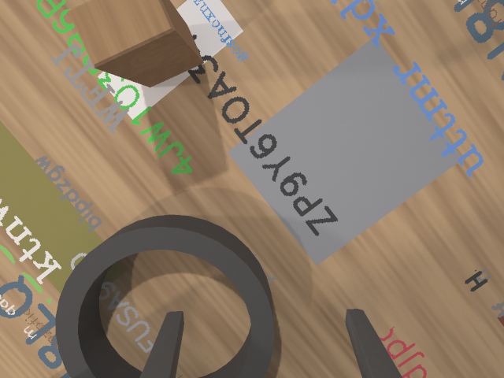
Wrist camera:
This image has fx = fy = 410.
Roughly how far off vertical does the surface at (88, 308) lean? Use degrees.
0
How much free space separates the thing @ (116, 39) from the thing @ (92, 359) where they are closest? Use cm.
5.9
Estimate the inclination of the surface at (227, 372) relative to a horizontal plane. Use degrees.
90
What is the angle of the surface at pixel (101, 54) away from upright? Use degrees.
90
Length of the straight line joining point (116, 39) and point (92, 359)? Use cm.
14.2
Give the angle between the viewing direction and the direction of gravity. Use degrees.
9
